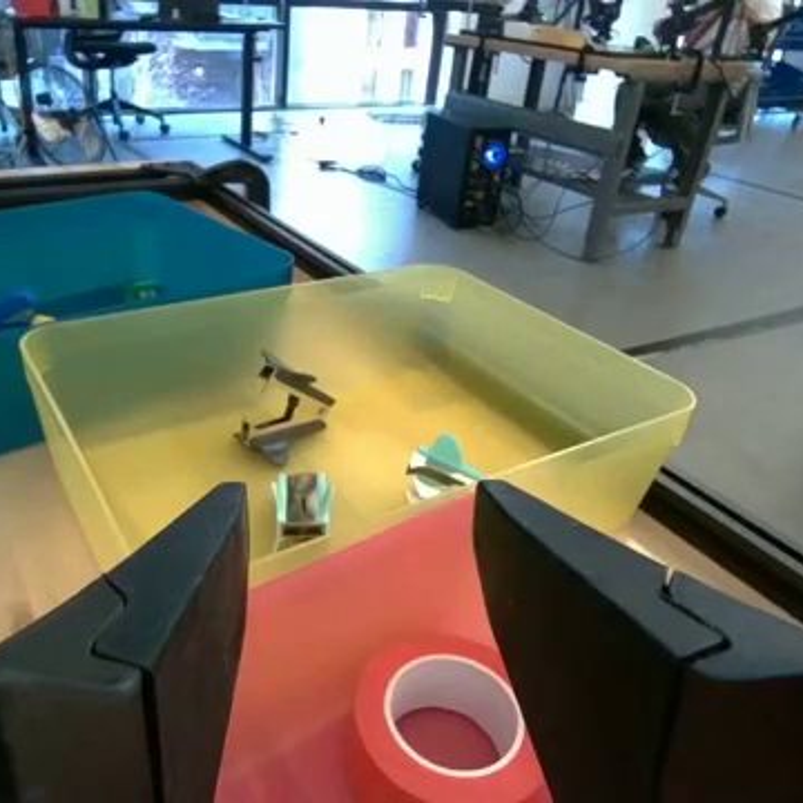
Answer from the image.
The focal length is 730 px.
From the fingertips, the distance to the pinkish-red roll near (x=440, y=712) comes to 16 cm.
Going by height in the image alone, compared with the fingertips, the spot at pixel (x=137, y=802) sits lower.
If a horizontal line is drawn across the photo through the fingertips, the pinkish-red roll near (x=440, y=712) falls below it.
